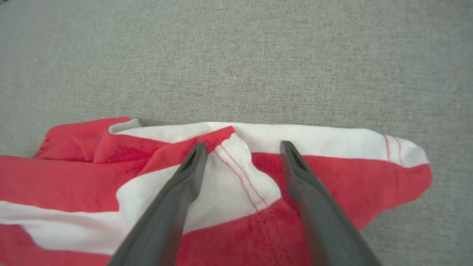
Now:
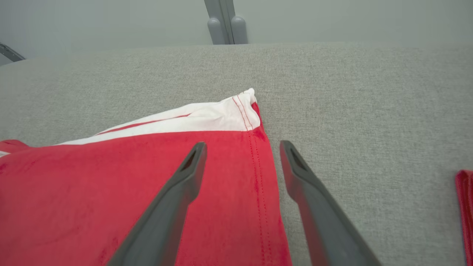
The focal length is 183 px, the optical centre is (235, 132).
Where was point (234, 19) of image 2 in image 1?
out of view
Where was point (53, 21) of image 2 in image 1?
out of view
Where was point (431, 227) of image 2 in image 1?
out of view
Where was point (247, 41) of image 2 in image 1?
out of view
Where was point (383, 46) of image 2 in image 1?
out of view
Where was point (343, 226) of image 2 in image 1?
on the gripper
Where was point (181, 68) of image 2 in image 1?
out of view
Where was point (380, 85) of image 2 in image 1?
out of view
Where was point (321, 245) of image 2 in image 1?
on the gripper
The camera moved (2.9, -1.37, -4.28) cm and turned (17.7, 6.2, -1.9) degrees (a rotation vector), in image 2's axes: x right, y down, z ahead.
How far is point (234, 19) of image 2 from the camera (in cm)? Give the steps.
Match in image 1: out of view, so can't triangulate
Depth: about 49.6 cm
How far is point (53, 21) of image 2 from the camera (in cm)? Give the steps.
Match in image 1: out of view, so can't triangulate
Depth: about 59.1 cm
